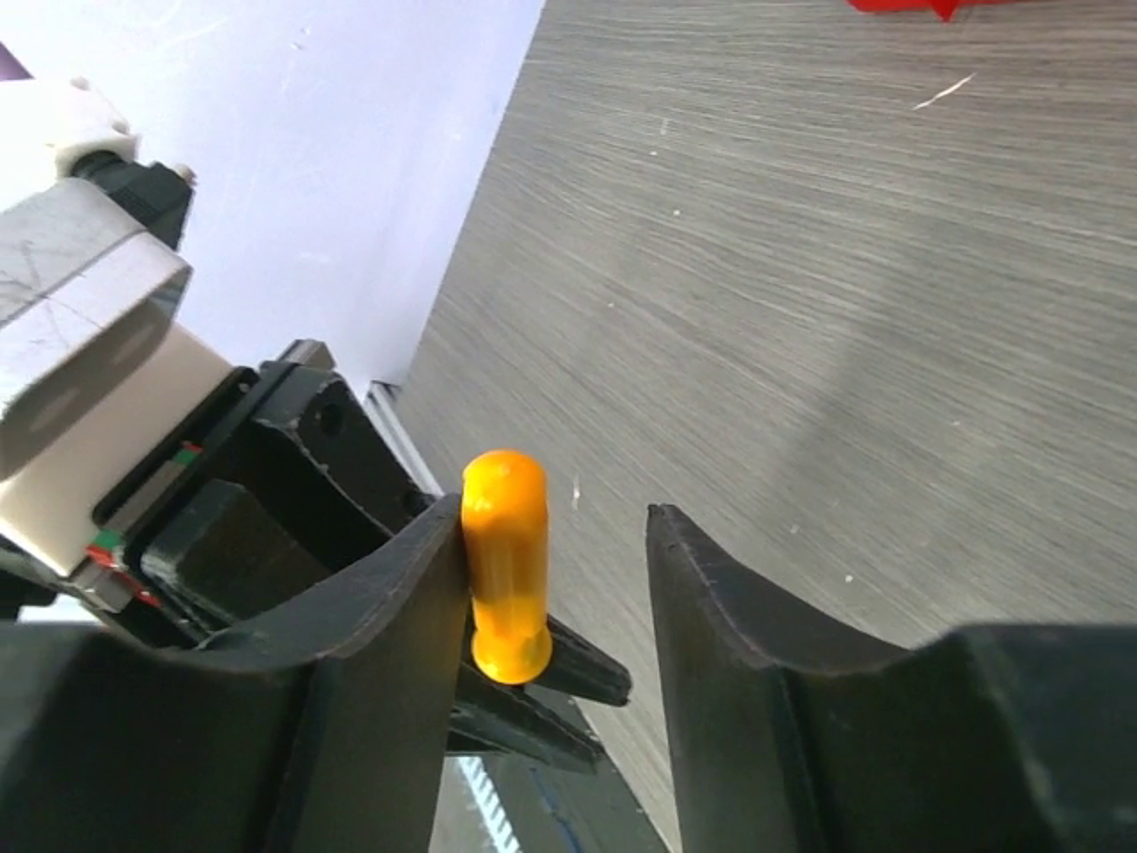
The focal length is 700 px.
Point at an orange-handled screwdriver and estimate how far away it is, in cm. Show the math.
Position in the image: (503, 480)
Opposite edges: (469, 568), (545, 565)
Span in pixels = √((545 - 469)² + (568 - 565)²) = 76 px
Physical span ≈ 1.4 cm
Depth = focal length · physical span / span in pixels = 700 · 1.4 / 76 = 12.9 cm
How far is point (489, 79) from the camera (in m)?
0.658
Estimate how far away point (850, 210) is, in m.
0.323
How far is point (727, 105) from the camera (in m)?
0.399
